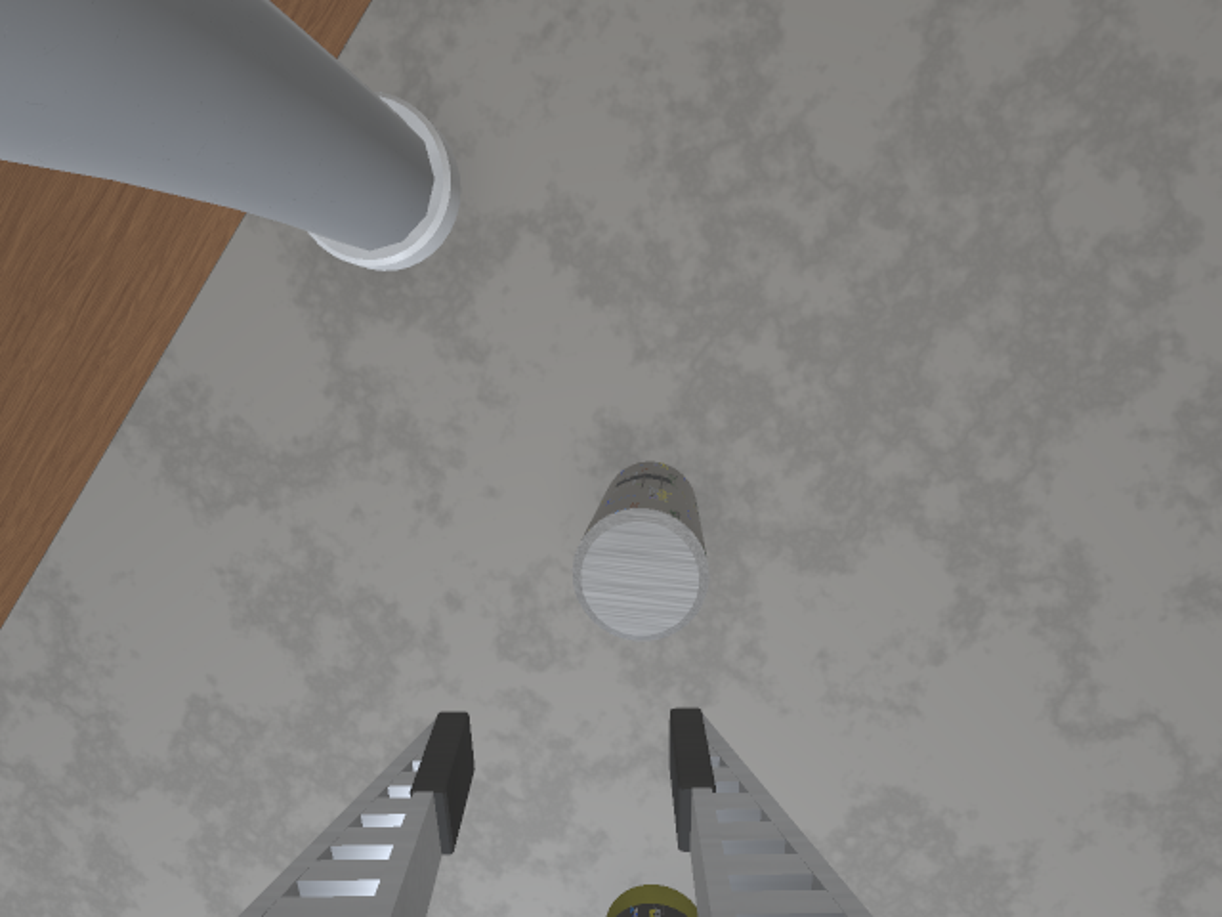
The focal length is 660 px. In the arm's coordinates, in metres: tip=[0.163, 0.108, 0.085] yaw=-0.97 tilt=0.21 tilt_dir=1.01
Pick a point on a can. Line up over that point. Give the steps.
Can: pixel (642, 556)
Spot straight below the gripper: (618, 563)
Gap right in the picture ≈ 0.009 m
Gap up in the picture ≈ 0.002 m
Picture right, in the arm's axes = (cos(yaw), sin(yaw)) = (cos(-0.97), sin(-0.97)) = (0.565, -0.825)
Picture up, in the arm's axes = (-sin(yaw), cos(yaw)) = (0.825, 0.565)
Move = gap right × picture right + gap up × picture up = 0.009 × (0.565, -0.825) + 0.002 × (0.825, 0.565) = (0.007, -0.006) m
Goal = tip + move = (0.163, 0.108) + (0.007, -0.006) = (0.170, 0.102) m
Distance to move = √(0.007² + (-0.006)²) = 0.009 m
Lined up to begin with (within 0.02 m)? 0.009 < 0.02, so yes
